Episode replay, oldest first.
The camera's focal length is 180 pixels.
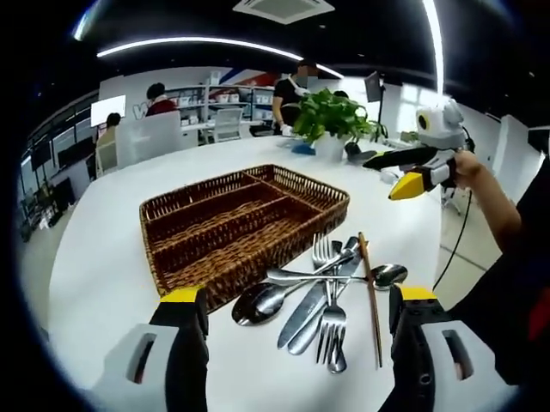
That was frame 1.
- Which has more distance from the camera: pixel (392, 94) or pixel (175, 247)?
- Pixel (392, 94)
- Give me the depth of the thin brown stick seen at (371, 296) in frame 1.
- Around 8.0 in
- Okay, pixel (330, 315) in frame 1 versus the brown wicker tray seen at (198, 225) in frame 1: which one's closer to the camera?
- Pixel (330, 315) in frame 1
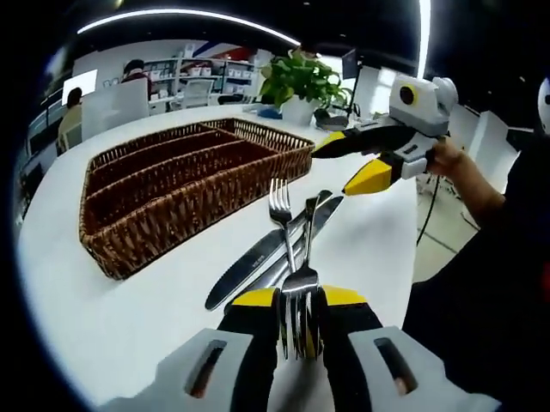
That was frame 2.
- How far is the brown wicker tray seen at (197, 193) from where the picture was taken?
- Around 5.6 in
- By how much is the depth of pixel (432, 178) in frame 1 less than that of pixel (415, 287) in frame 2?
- 2.8 in
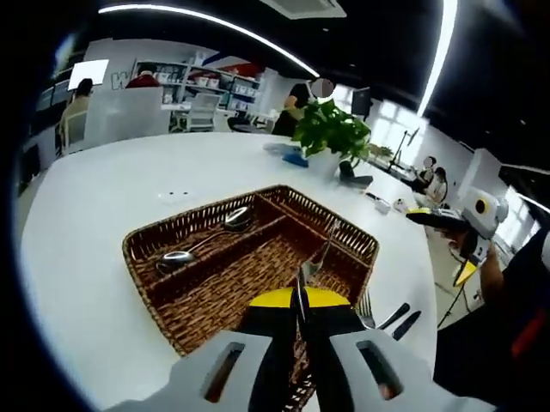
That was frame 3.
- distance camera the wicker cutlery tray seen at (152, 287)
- Around 4.9 in
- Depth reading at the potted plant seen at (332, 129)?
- Around 23.8 in
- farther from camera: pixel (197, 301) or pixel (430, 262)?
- Pixel (430, 262)
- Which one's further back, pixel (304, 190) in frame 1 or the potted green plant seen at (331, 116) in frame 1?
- The potted green plant seen at (331, 116) in frame 1
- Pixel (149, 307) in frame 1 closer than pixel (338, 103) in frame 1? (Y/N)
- Y
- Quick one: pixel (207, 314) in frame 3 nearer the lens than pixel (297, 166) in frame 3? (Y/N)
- Y
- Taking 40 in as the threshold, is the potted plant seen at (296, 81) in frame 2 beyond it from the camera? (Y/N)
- N
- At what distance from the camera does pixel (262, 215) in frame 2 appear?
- Around 8.0 in
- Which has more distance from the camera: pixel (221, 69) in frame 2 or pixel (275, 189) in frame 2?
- Pixel (221, 69) in frame 2
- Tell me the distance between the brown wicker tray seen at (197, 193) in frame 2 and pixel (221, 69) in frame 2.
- Around 154.3 in
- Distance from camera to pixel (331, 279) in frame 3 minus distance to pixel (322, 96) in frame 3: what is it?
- Around -40.7 in
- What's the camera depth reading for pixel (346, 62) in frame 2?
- Around 58.8 in
